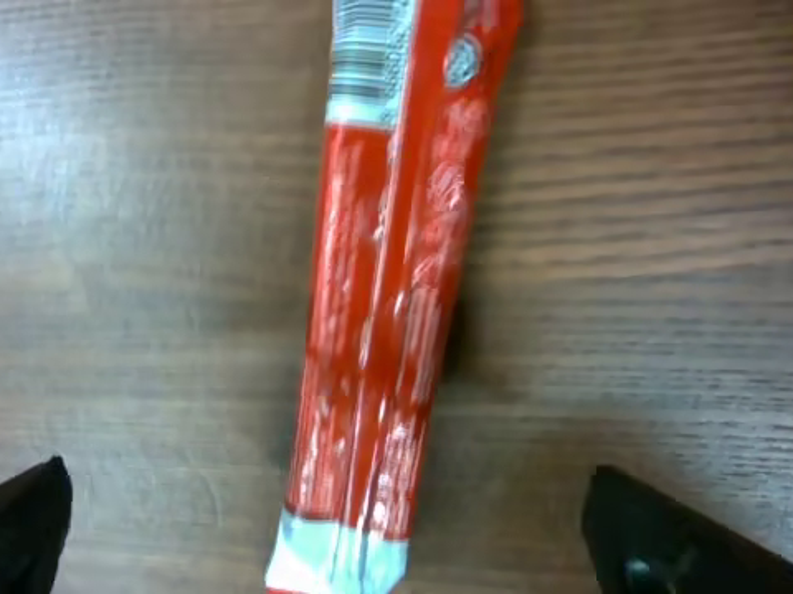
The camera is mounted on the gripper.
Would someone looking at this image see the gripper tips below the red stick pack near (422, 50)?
Yes.
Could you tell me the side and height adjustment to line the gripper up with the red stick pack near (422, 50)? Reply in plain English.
Needs 1.6 cm to the right and 7.1 cm up to point at the red stick pack near (422, 50).
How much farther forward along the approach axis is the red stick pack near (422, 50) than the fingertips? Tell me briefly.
Around 2.6 cm to go.
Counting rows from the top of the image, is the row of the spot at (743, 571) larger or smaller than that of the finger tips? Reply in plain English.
The row number is larger for the spot at (743, 571).
